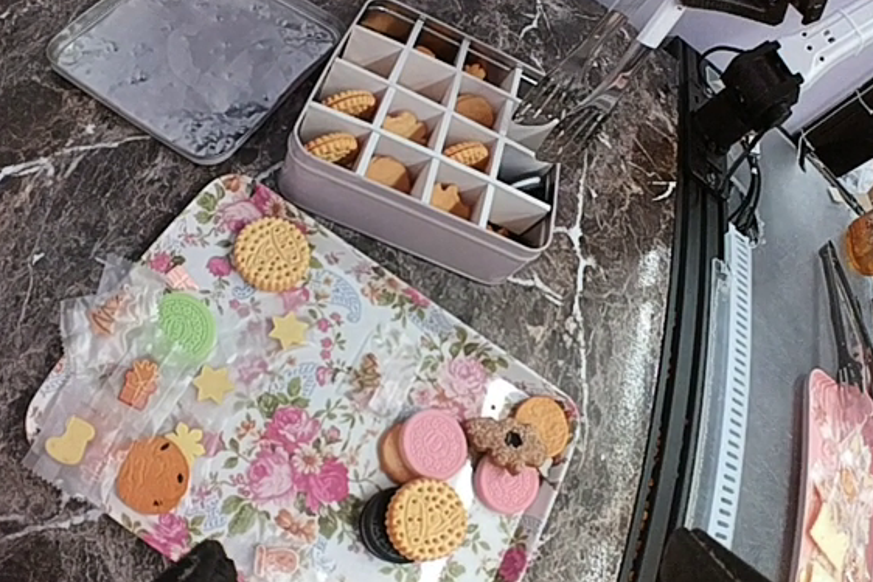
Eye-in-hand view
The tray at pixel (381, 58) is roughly 18.5 cm across.
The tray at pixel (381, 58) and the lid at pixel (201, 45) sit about 14.4 cm from each other.
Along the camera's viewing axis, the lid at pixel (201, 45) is 35.8 cm out.
